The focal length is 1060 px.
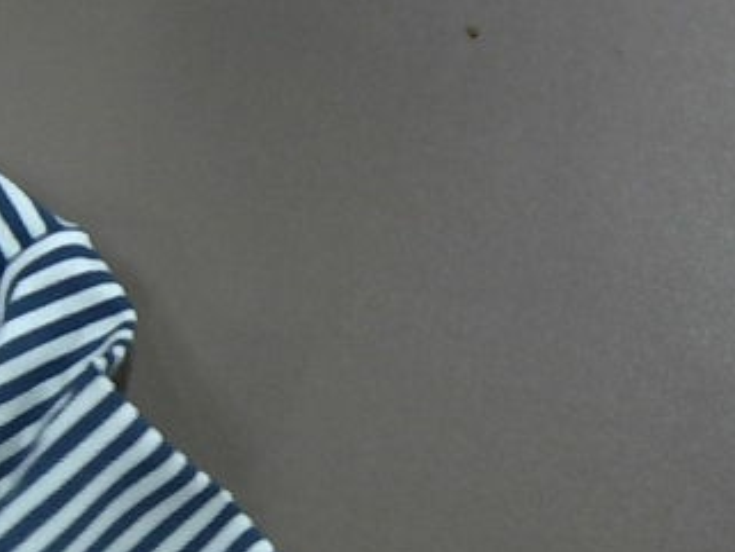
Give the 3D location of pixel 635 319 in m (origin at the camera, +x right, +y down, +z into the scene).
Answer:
(0.050, 0.008, 0.193)

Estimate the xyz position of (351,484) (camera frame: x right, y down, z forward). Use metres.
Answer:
(-0.003, 0.038, 0.190)

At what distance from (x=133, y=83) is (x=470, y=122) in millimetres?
71

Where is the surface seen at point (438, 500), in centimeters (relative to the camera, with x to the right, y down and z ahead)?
(1.3, 4.0, 18.7)

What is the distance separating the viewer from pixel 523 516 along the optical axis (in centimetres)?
18.3

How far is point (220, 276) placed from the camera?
0.209 m

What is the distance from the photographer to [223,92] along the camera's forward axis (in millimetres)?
224

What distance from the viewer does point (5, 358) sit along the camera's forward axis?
194mm

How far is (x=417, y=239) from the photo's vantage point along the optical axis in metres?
0.205

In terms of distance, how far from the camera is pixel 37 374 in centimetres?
19.4

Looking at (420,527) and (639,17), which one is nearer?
(420,527)

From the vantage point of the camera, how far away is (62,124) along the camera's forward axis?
22.7cm

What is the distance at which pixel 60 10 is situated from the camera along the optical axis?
237 mm

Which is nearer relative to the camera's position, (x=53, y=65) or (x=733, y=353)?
(x=733, y=353)

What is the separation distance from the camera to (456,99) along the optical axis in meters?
0.215

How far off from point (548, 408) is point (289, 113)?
81 mm

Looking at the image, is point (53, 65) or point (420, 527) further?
point (53, 65)

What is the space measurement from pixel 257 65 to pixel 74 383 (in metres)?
0.076

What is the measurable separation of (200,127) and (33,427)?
0.069 m

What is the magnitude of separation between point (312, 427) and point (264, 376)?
1.4 centimetres

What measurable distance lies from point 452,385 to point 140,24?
104 mm
